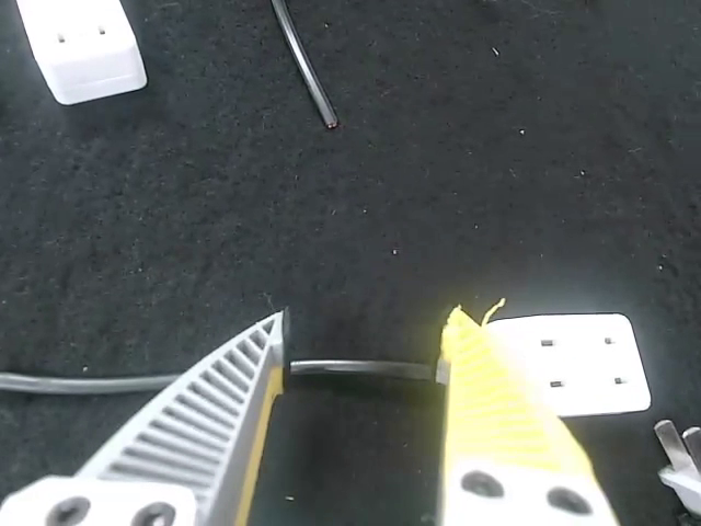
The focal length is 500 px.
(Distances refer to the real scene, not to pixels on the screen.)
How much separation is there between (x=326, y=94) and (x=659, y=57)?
0.544 feet

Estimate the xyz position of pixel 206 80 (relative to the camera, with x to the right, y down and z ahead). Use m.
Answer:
(-0.049, -0.065, 0.186)

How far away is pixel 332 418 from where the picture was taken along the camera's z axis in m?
0.15

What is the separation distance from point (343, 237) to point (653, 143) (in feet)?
0.48

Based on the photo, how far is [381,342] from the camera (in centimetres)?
16.0

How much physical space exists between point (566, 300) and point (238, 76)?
146 mm

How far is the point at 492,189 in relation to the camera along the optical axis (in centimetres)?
19.0

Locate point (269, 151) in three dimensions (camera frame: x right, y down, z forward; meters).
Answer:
(-0.024, -0.037, 0.179)

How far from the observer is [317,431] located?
146mm

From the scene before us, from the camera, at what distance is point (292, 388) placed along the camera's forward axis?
0.15 meters

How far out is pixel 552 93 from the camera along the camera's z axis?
21.5cm

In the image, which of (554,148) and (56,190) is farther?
(554,148)

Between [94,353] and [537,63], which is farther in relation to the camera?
[537,63]

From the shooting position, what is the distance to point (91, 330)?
0.476ft

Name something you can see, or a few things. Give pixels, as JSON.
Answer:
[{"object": "black cable", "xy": [357, 370]}]

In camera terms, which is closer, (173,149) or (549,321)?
(549,321)

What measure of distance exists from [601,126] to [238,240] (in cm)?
16.1

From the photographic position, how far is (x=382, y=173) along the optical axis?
18.4 cm
